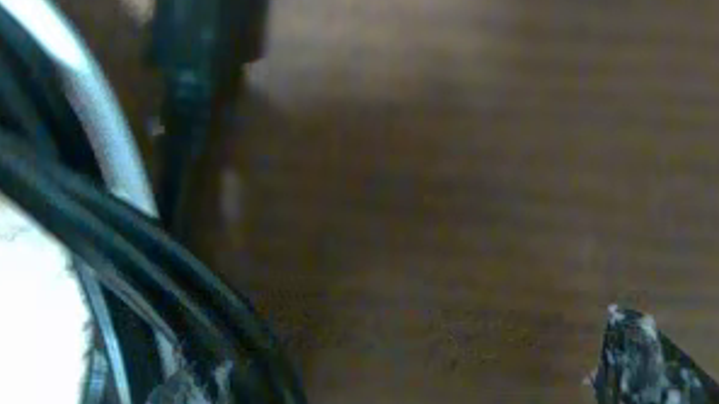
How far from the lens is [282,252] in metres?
0.102

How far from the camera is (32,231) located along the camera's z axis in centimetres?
10.1

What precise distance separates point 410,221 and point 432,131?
12 mm

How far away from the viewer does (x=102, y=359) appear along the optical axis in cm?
10.1

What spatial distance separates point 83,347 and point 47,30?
0.129 feet

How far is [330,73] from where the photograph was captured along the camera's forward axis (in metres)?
0.100

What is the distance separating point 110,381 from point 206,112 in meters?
0.035

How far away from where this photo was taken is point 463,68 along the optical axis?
100 mm

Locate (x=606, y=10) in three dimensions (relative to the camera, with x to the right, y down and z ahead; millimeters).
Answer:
(33, -25, 100)

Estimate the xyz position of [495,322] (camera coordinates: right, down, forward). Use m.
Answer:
(0.018, 0.016, 0.103)

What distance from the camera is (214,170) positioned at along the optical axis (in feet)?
0.330

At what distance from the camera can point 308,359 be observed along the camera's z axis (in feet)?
0.338

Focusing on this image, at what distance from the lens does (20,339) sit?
0.102 metres

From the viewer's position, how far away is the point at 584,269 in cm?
10.3

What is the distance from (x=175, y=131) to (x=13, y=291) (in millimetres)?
28

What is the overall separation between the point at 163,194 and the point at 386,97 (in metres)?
0.030

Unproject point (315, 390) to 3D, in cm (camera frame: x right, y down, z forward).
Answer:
(-0.5, 2.4, 10.4)

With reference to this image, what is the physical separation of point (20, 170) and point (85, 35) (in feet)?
0.061
